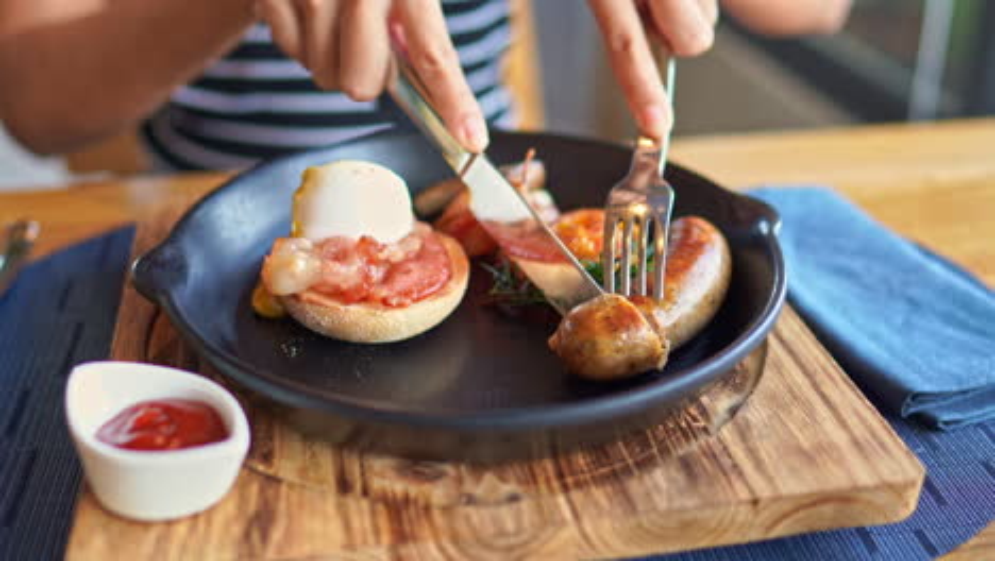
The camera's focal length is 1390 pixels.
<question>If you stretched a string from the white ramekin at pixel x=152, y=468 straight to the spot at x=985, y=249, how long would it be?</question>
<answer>Best guess: 445 mm.</answer>
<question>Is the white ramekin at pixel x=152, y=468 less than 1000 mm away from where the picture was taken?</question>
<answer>Yes</answer>
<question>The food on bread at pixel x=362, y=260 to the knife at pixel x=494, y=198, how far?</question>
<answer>That's roughly 65 mm.</answer>
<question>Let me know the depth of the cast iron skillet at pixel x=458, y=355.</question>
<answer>That's 560 mm.</answer>
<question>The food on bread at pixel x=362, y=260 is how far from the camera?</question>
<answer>Approximately 572 mm.</answer>
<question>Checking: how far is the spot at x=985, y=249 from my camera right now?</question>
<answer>Its depth is about 706 mm.</answer>
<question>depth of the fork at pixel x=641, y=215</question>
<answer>It's about 575 mm away.</answer>
